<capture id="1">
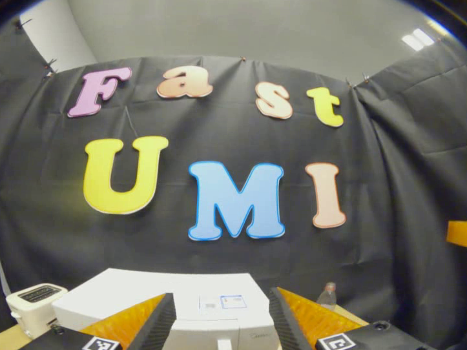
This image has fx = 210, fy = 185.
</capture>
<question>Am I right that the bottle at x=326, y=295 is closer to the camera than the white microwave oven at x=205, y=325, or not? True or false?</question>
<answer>false</answer>
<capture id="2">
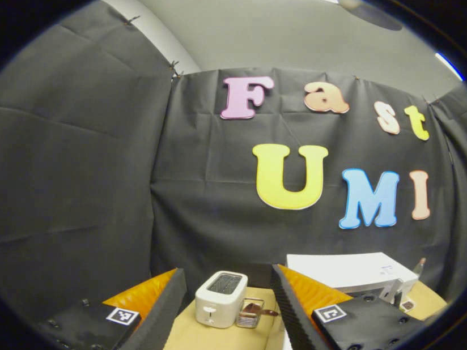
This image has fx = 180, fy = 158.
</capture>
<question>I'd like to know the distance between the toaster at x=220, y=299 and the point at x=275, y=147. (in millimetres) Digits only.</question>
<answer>747</answer>
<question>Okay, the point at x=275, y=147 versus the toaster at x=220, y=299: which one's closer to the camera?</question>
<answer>toaster at x=220, y=299</answer>
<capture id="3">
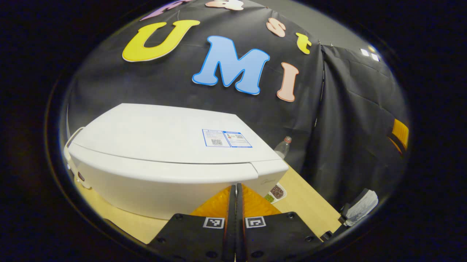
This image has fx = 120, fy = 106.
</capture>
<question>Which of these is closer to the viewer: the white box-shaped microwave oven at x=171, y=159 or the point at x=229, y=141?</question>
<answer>white box-shaped microwave oven at x=171, y=159</answer>
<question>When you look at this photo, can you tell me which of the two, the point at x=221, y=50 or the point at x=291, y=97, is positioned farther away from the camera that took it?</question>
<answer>point at x=291, y=97</answer>
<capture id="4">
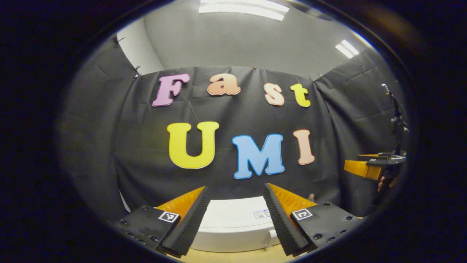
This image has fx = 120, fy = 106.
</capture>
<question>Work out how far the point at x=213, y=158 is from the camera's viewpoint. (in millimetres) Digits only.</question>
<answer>695</answer>
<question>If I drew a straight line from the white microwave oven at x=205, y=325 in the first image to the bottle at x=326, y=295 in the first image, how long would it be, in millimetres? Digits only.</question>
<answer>398</answer>
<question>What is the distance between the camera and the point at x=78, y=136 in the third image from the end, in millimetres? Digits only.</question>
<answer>445</answer>
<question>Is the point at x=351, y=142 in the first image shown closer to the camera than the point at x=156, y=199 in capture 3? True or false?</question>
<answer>false</answer>
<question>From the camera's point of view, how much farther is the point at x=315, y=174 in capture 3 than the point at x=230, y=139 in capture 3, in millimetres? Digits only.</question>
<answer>525</answer>
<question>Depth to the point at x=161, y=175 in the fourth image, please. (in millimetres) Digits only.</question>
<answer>594</answer>
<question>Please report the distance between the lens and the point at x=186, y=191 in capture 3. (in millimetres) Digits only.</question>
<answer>130</answer>
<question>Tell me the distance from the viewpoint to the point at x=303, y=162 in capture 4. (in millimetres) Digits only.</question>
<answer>778</answer>
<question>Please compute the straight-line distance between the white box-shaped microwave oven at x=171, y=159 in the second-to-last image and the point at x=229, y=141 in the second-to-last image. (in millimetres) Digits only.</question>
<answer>119</answer>
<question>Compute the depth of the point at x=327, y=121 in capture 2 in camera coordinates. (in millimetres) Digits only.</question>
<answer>827</answer>
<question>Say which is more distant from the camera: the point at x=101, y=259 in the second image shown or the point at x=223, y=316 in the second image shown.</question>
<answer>point at x=101, y=259 in the second image shown</answer>
